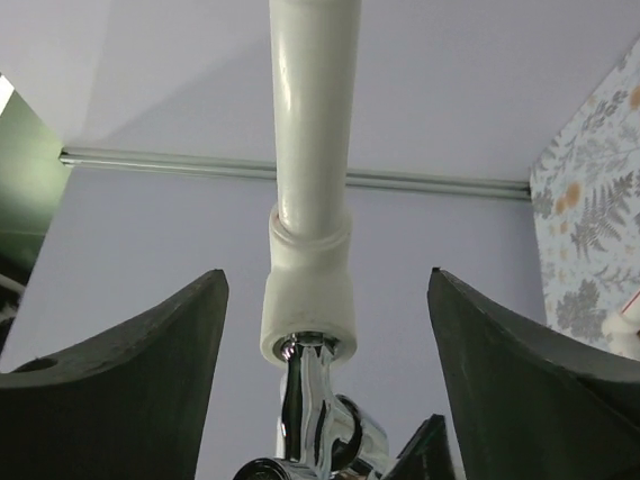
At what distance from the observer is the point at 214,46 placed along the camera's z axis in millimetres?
624

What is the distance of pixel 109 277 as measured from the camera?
2.699ft

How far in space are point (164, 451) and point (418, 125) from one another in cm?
71.8

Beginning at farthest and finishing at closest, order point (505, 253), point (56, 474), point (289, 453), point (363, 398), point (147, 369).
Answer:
point (505, 253) → point (363, 398) → point (289, 453) → point (147, 369) → point (56, 474)

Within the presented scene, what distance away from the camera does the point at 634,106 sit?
21.20 inches

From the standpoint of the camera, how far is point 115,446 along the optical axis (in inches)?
2.98

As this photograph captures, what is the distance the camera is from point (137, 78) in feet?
2.278

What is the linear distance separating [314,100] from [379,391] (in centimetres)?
69.5

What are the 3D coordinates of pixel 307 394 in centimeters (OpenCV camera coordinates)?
(-0.4, 5.4, 15.4)

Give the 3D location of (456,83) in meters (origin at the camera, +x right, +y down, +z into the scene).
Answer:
(0.204, -0.234, 0.647)

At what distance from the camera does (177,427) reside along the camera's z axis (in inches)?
4.14

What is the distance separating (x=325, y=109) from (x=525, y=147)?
0.749 meters

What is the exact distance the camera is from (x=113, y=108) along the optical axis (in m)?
0.769

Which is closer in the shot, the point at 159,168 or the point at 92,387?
the point at 92,387

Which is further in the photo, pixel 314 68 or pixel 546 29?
pixel 546 29

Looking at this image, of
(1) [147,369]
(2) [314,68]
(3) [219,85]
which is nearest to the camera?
(1) [147,369]

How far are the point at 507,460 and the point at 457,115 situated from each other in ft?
2.293

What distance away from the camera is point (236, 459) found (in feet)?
2.321

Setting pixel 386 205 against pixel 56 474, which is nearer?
pixel 56 474

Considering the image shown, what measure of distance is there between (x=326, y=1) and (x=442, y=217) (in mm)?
805

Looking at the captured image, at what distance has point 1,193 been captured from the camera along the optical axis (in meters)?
1.749

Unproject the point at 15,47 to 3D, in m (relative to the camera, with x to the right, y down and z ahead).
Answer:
(-0.451, -0.285, 0.654)

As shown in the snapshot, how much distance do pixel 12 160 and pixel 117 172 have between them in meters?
1.023
